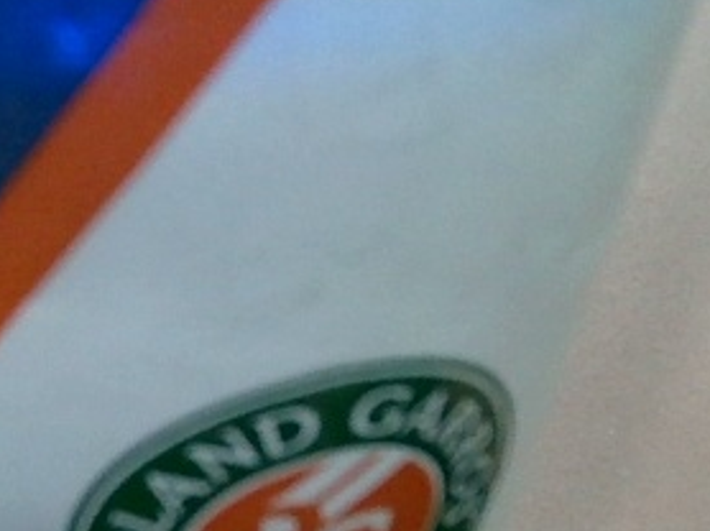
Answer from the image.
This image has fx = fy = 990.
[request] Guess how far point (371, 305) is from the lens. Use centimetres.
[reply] 7.0 centimetres
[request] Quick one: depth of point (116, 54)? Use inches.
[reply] 2.2 inches
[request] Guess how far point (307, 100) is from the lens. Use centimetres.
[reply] 6.1 centimetres
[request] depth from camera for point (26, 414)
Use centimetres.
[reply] 6.6 centimetres
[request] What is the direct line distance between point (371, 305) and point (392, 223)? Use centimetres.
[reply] 0.6 centimetres
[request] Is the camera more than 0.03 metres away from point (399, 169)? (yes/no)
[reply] yes
